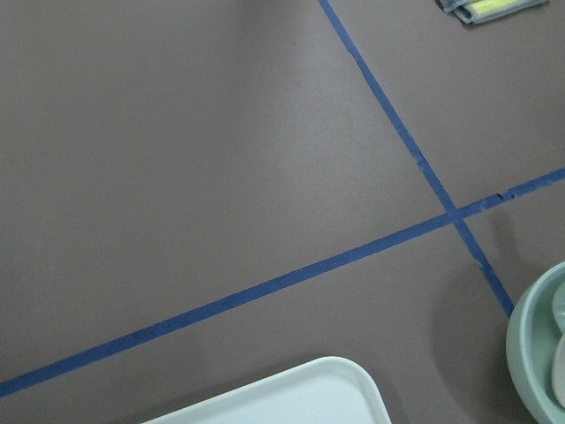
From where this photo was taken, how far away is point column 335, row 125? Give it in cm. ~37.9 centimetres.
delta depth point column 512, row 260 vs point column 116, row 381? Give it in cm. ~4.7 centimetres.
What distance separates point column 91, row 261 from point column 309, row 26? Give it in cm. ~30.8 centimetres.
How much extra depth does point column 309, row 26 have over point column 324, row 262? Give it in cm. ~9.5 centimetres.
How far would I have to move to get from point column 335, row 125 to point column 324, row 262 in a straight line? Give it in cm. ~13.1 centimetres.
